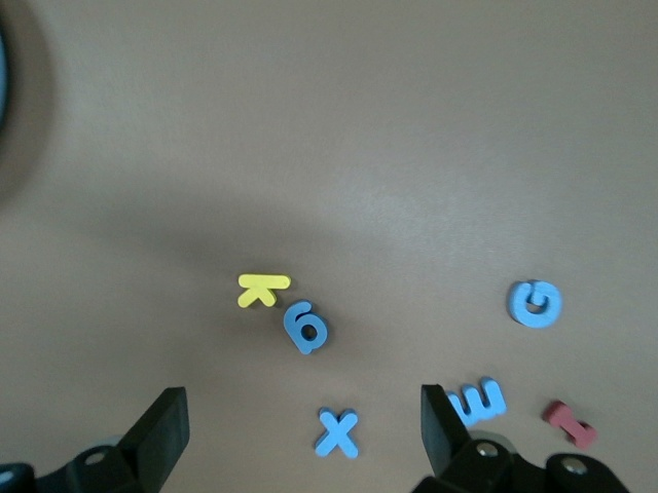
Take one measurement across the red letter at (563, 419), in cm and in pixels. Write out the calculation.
Physical span ≈ 3.6 cm
Endpoints: (548, 405), (590, 443)
Span in the image = √((590 - 548)² + (443 - 405)²) = 57 px
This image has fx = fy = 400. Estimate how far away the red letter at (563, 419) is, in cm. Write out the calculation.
Distance from the camera = focal length · physical span / span in the image = 400 · 3.6 / 57 = 25.3 cm
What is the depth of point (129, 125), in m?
0.262
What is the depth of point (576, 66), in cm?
25.7
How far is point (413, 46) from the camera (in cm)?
25.7
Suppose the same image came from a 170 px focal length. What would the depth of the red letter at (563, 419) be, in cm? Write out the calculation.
Distance from the camera = focal length · physical span / span in the image = 170 · 3.6 / 57 = 10.7 cm
